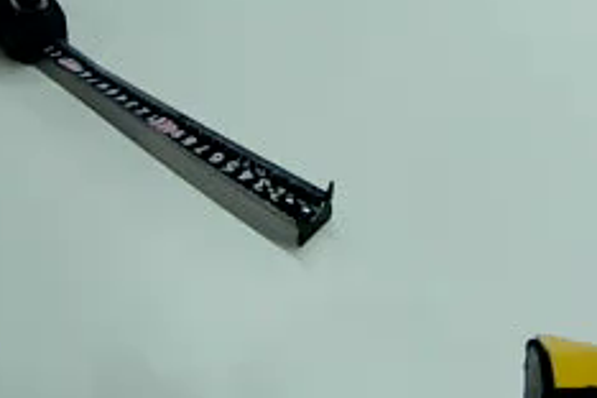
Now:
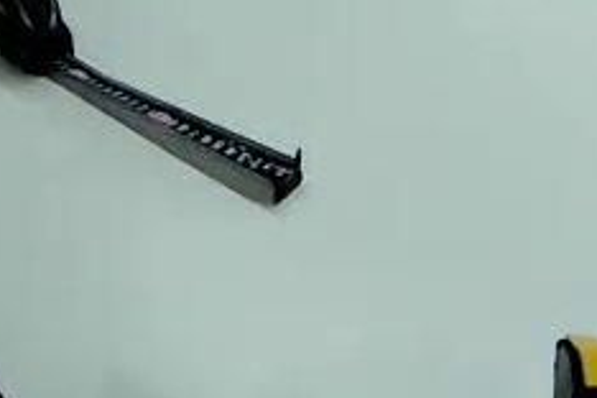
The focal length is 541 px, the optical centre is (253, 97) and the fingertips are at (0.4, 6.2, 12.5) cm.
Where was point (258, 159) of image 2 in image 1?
[280, 189]
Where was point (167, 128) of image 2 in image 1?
[170, 140]
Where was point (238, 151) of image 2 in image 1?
[255, 176]
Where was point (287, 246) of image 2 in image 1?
[311, 301]
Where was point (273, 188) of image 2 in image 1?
[297, 228]
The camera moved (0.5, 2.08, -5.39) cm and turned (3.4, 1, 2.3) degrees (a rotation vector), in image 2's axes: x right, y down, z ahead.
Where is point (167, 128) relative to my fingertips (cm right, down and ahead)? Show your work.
Same point in image 1: (170, 140)
Lens distortion: small
Corrected for the turn = (170, 140) rotated by (-3.4, -1, -2.3) degrees = (162, 176)
Parallax in y = 176 - 128 = 48 px
Pixels from centre = 176 - 97 = 79 px
Depth = (focal length * move down - pixels from centre * move ahead) / parallax = (541 * 2.08 - 79 * (-5.39)) / 48 = (1125.28 - (-425.81)) / 48 = 1551.09 / 48 = 32.3 cm
Right of the camera = (x - centre x) * depth / focal length = (167 - 253) * 32.3 / 541 = -5.1 cm
Down from the camera = (y - centre y) * depth / focal length = (128 - 97) * 32.3 / 541 = 1.9 cm
From the fingertips = (right, down, depth) - fingertips = (-5.1, 1.9, 32.3) - (0.4, 6.2, 12.5) = (-5.5, -4.3, 19.8) cm
If I closed now, would that point be between the fingertips? no
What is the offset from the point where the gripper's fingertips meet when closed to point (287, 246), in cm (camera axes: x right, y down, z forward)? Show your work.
Same point in image 1: (311, 301)
Lens distortion: small
Corrected for the turn = (311, 301) rotated by (-3.4, -1, -2.3) degrees = (312, 336)
Parallax in y = 336 - 246 = 90 px
Pixels from centre = 336 - 97 = 239 px
Depth = (focal length * move down - pixels from centre * move ahead) / parallax = (541 * 2.08 - 239 * (-5.39)) / 90 = (1125.28 - (-1288.21)) / 90 = 2413.49 / 90 = 26.8 cm
Right of the camera ~ 1.7 cm
Down from the camera ~ 7.6 cm
From the fingertips = (right, down, depth) - fingertips = (1.7, 7.6, 26.8) - (0.4, 6.2, 12.5) = (1.3, 1.4, 14.3) cm
If I closed now, would that point be between the fingertips? no
